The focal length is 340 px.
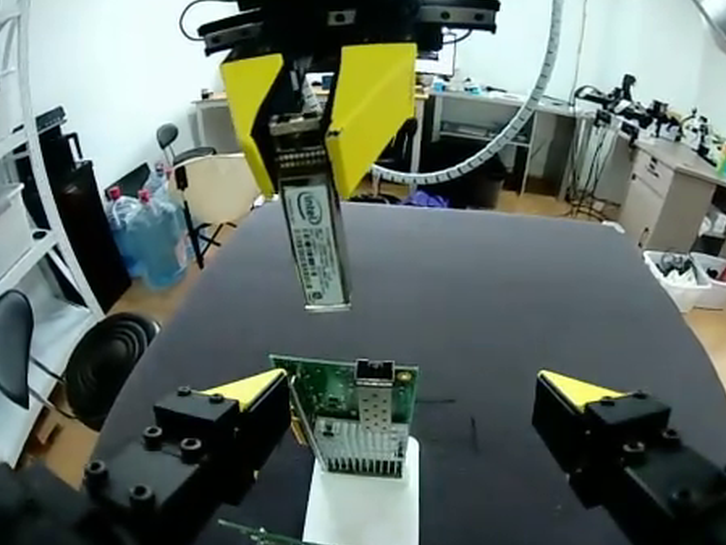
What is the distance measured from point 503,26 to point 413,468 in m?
2.932

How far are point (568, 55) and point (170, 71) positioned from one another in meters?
3.136

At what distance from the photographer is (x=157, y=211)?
4.705 ft

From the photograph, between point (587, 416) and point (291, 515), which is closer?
point (587, 416)

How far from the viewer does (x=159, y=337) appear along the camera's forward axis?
341 mm

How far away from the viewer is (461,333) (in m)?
0.345

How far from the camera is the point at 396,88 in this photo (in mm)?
80

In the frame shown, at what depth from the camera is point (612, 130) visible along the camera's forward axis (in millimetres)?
1620

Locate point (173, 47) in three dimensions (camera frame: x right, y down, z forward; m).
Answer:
(-1.496, -1.613, 1.843)

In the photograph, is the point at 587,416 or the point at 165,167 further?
the point at 165,167

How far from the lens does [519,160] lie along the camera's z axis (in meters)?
2.349

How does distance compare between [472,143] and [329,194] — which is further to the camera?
[472,143]

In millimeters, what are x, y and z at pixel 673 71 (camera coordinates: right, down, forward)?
(2577, -1700, 1571)

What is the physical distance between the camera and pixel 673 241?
1310 mm

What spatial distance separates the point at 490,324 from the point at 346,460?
22.9cm

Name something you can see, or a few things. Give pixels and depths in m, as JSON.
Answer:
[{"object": "silver optical module", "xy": [317, 220], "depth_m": 0.087}, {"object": "green network board", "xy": [354, 414], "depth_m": 0.163}]

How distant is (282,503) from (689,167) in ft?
6.764

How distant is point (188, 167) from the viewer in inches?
44.55
